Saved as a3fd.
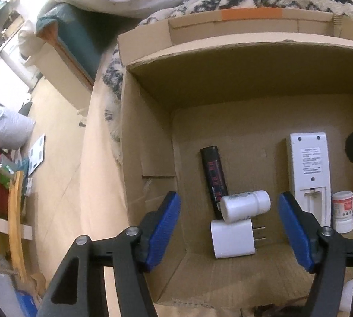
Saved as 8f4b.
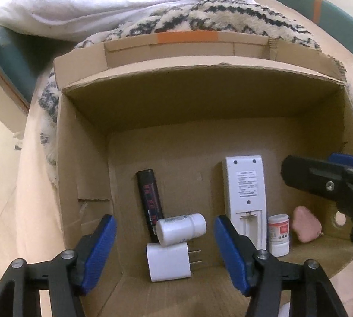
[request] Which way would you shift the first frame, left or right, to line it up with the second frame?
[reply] left
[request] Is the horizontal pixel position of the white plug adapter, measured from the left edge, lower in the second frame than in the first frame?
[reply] yes
